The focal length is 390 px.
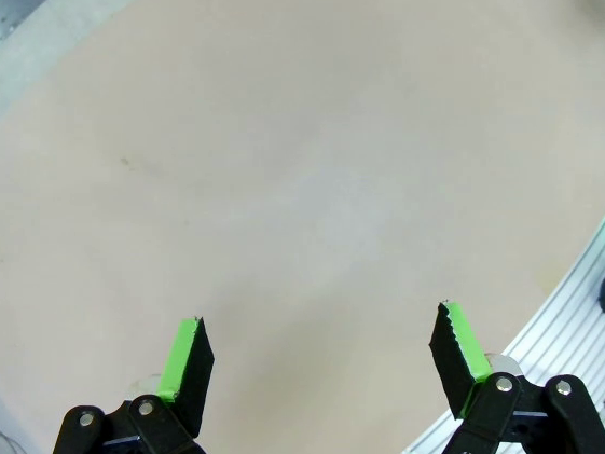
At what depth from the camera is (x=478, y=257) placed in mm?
403

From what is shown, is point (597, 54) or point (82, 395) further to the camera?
point (597, 54)

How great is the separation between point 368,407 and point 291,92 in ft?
1.127

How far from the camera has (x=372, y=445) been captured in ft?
1.243

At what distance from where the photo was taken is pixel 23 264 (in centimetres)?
35.8

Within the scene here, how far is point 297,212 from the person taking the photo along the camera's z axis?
389 mm

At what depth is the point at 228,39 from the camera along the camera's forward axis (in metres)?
0.396

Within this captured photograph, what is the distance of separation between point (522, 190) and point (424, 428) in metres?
0.298

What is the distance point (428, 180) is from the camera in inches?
15.88

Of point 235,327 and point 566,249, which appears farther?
point 566,249

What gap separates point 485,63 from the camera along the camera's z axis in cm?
42.2

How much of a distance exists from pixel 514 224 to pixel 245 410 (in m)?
0.363

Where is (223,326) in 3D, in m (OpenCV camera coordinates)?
(-0.078, 0.099, 0.375)

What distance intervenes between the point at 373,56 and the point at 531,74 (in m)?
0.223

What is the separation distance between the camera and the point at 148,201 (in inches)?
14.84

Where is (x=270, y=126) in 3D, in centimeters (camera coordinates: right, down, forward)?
(-3.3, -10.3, 39.3)

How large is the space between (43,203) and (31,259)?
6.4cm

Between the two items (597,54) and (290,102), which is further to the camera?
(597,54)

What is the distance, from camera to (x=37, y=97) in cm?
37.2

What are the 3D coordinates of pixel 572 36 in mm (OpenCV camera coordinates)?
(412, -289, 443)

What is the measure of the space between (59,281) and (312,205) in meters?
0.284
